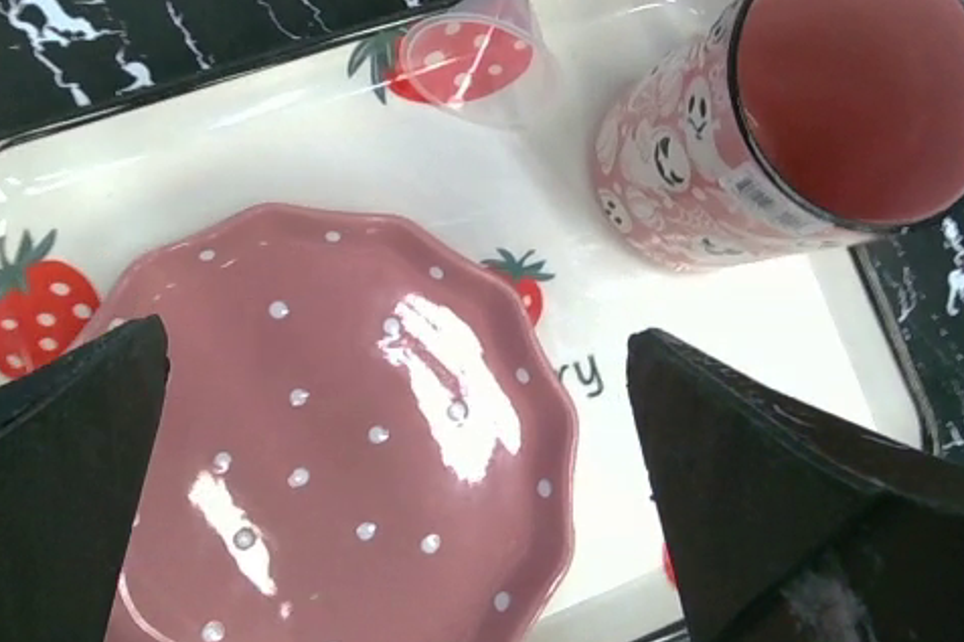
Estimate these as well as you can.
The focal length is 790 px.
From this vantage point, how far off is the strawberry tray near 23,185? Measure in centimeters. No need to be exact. 30
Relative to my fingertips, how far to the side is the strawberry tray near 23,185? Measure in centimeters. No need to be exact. left by 15
